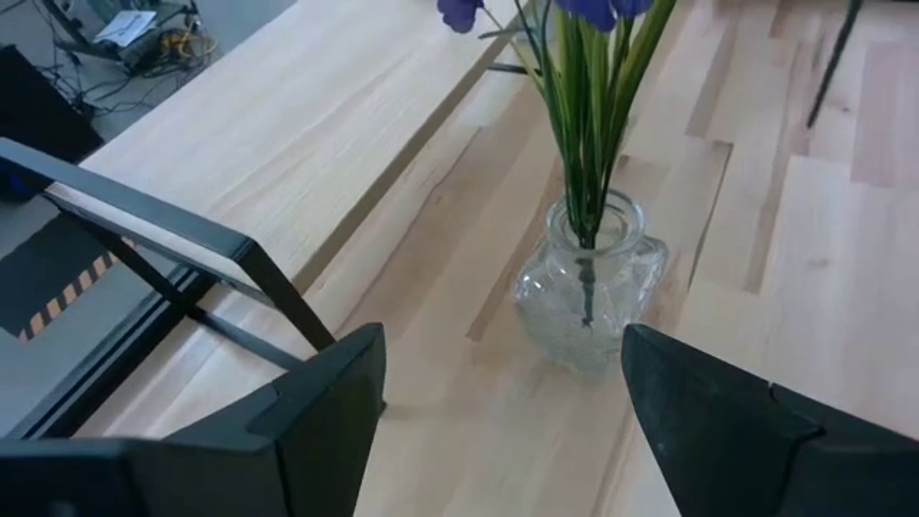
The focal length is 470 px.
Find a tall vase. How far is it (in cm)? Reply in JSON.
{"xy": [582, 287], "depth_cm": 23.0}
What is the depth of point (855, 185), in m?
0.36
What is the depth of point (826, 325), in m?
0.30
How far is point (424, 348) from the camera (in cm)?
33.7
